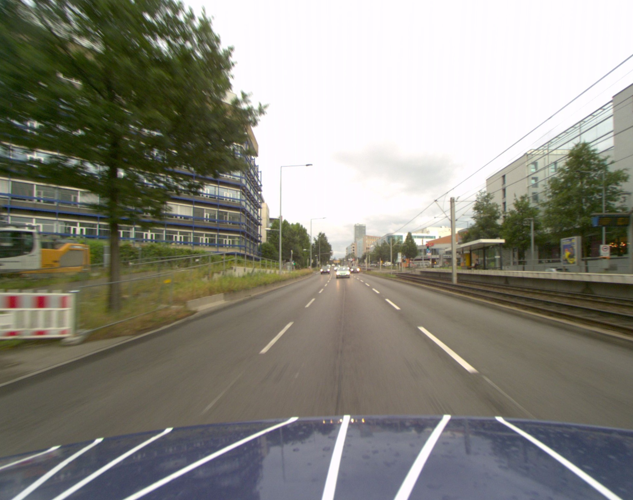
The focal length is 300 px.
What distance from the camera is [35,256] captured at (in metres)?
14.4

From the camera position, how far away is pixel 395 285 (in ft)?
69.8

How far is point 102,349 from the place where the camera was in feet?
22.5

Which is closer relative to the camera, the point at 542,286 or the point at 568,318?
the point at 568,318

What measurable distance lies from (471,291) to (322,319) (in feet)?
42.5

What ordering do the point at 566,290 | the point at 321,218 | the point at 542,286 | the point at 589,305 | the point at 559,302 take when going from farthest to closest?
the point at 321,218, the point at 542,286, the point at 566,290, the point at 559,302, the point at 589,305

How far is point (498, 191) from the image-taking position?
200ft

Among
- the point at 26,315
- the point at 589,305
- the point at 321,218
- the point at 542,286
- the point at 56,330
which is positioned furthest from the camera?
the point at 321,218

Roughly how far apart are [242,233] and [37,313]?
147ft

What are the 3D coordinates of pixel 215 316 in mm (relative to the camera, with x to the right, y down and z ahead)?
(-3530, 2399, 10908)

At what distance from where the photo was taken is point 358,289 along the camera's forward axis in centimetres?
1914

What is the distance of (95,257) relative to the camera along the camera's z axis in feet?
76.2

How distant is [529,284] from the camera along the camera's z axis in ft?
64.6

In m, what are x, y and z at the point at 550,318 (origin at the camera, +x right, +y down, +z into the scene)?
(7.26, 2.10, 8.33)

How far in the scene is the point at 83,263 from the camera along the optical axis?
54.9 feet

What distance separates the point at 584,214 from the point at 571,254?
17.7 meters

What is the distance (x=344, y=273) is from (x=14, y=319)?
3099 centimetres

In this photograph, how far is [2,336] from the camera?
21.2 ft

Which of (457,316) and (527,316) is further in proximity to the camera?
(527,316)

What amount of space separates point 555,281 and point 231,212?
1761 inches

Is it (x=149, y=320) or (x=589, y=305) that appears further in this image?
(x=589, y=305)

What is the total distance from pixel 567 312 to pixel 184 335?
1234 centimetres

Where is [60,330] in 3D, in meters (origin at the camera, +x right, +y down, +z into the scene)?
(-5.41, 1.76, 6.87)
